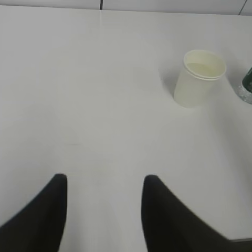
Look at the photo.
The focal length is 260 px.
What's your best estimate of how long the paper cup at (198, 78) is?
(A) 6.4 cm
(B) 10.1 cm
=> B
Quick check: the paper cup at (198, 78) wider than 4.7 cm?
(A) Yes
(B) No
=> A
Need depth of the paper cup at (198, 78) from the camera.
(A) 12.2 cm
(B) 22.4 cm
(C) 41.1 cm
(D) 75.3 cm
=> C
